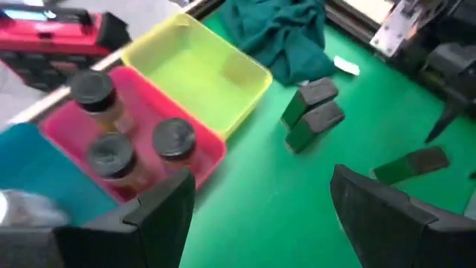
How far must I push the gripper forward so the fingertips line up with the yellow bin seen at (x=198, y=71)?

13.0 inches

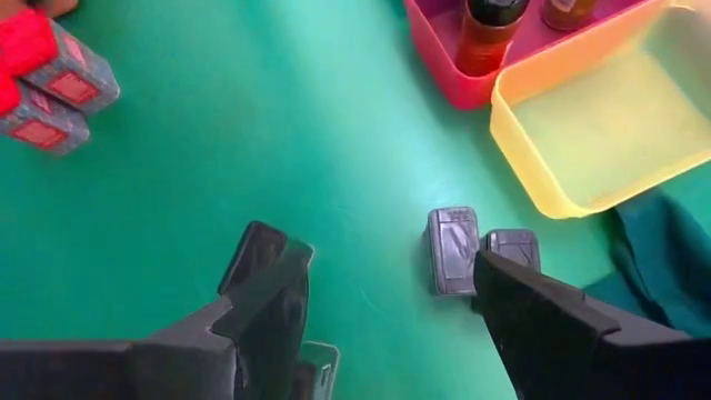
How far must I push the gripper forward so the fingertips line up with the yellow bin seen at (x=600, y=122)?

9.3 inches

